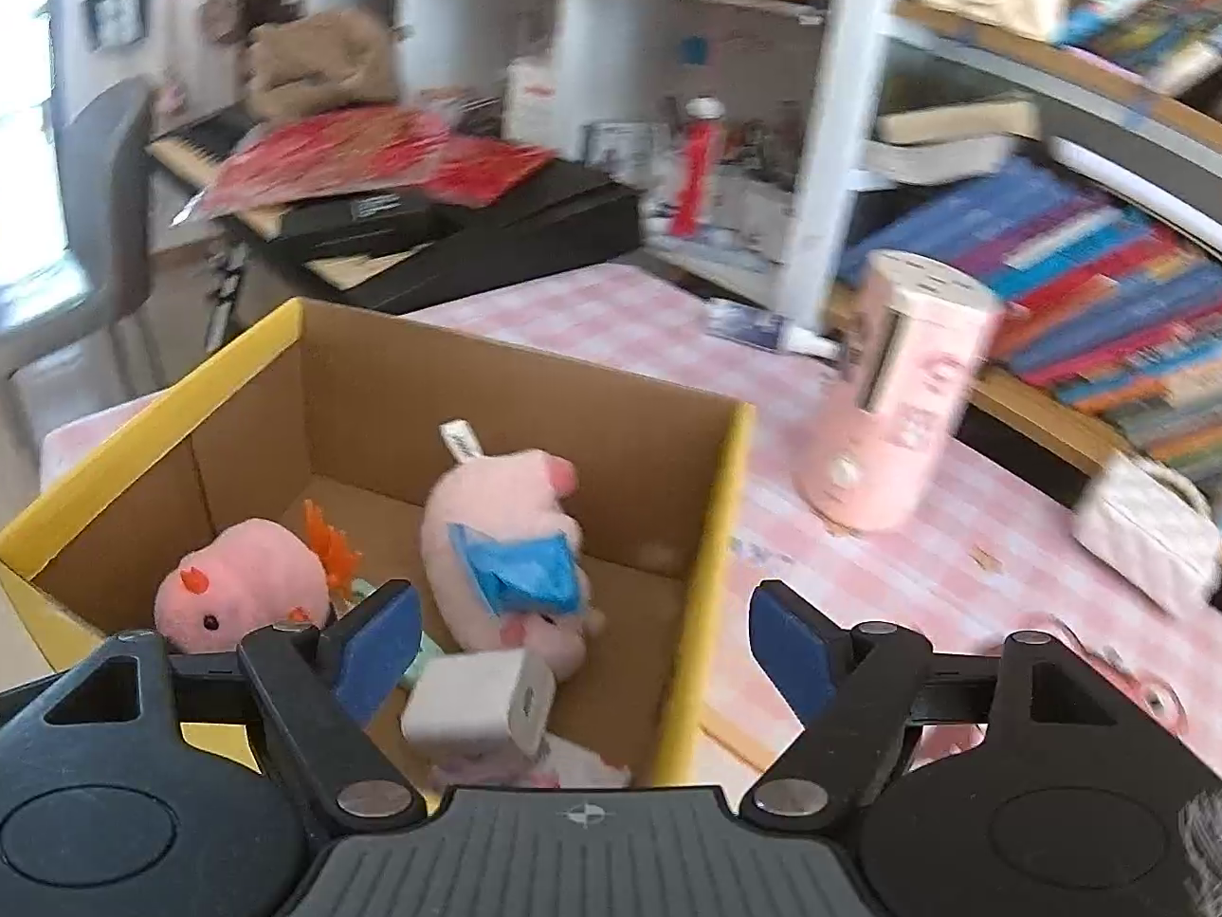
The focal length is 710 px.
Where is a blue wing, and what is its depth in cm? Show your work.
Location: (511, 553)
Opposite edges: (465, 569), (579, 569)
Size in pixels = 579 - 465 = 114 px
Actual size ≈ 4.4 cm
Distance from the camera = focal length × actual size / size in pixels = 710 × 4.4 / 114 = 27.4 cm
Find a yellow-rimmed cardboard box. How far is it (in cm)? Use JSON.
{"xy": [131, 430], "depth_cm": 23.7}
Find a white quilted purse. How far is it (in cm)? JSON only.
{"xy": [1149, 525], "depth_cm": 36.4}
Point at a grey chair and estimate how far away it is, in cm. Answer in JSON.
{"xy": [103, 240], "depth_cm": 113.8}
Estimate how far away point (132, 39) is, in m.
1.700
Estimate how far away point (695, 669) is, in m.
0.187
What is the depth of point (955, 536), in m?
0.420
